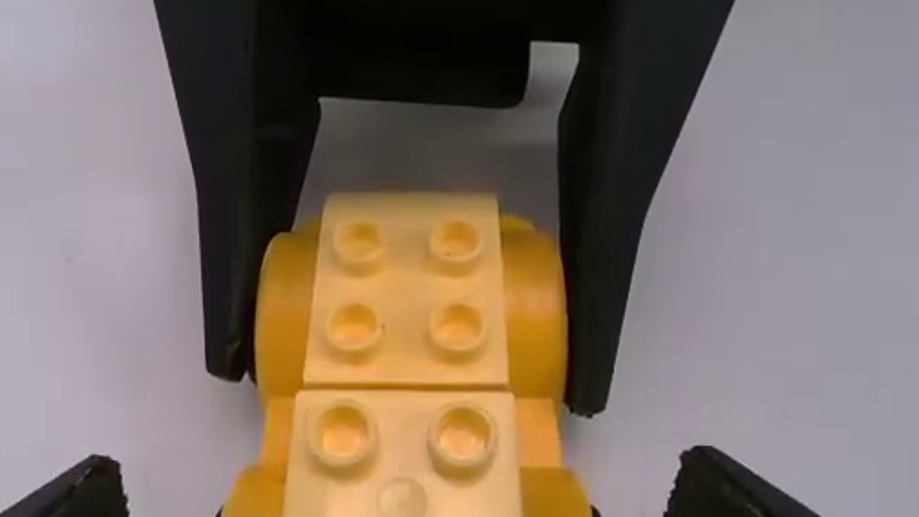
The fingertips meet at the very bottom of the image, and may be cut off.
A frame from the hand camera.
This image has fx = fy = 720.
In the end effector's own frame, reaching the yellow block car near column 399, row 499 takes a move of 0.0 cm to the left, 0.2 cm down and 0.1 cm forward.
